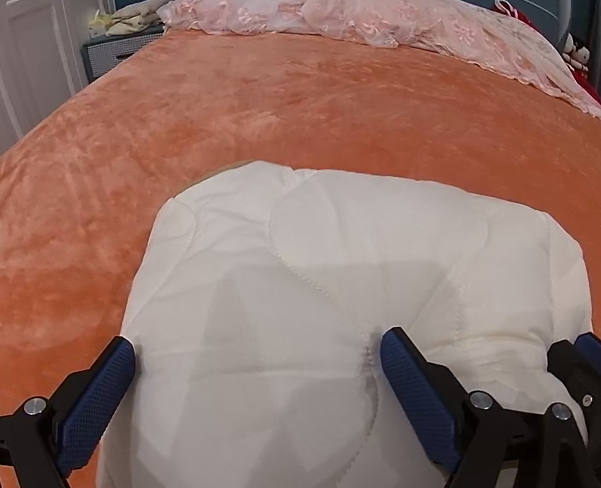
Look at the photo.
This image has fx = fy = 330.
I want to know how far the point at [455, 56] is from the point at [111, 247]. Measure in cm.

roughly 105.2 cm

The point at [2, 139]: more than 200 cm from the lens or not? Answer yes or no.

no

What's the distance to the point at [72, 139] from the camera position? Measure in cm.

roughly 33.6 cm

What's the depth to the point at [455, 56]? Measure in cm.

roughly 81.5 cm

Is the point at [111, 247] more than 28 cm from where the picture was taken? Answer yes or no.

no

